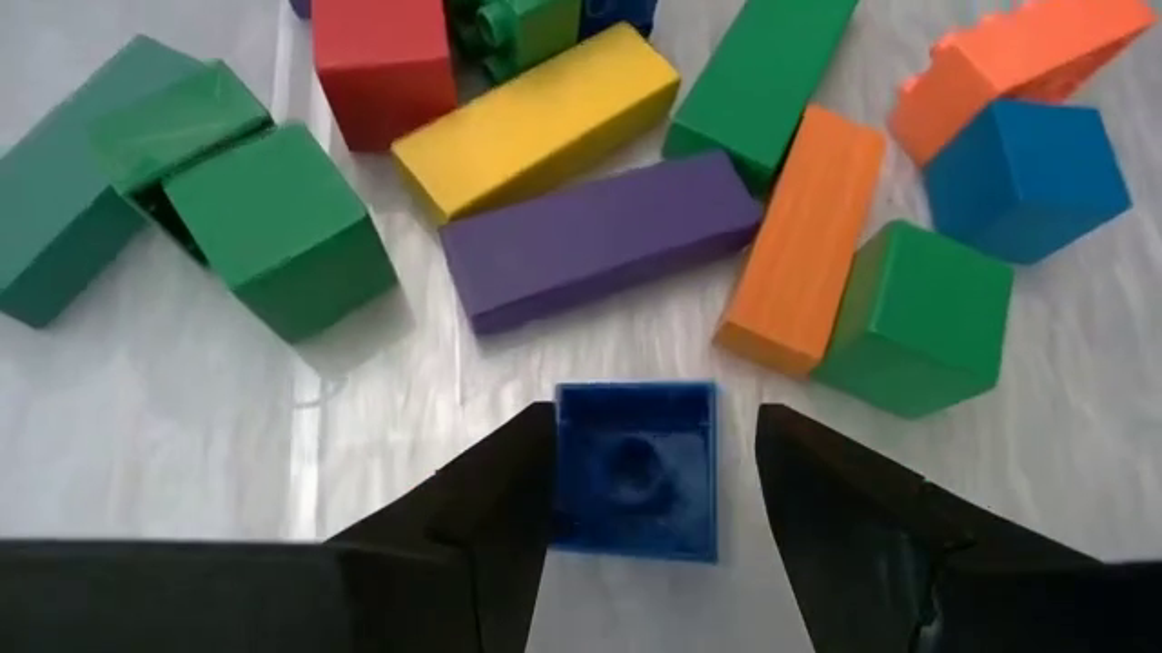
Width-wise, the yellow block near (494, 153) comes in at 0.027 m.
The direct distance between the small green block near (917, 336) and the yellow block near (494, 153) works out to 0.103 m.
